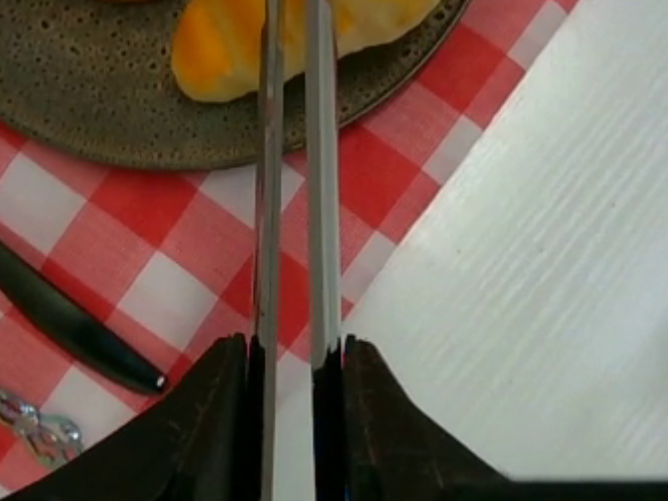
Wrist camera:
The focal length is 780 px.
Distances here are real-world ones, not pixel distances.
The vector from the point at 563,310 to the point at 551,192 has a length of 4.7 cm.
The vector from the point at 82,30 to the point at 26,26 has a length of 2.1 cm.
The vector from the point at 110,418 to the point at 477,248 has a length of 15.9 cm.
